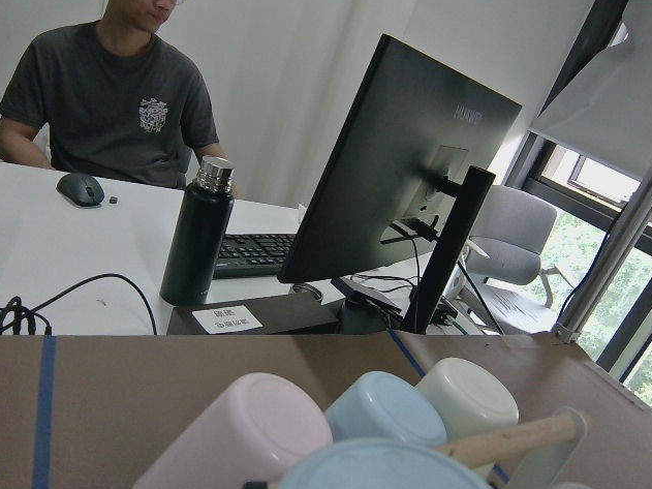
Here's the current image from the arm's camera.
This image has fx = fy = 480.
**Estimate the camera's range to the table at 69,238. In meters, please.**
0.793

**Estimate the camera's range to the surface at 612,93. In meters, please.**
2.114

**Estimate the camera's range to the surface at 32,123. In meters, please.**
1.248

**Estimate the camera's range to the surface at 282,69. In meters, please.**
2.370

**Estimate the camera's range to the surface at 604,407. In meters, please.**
0.670

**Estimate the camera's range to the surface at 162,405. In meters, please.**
0.409

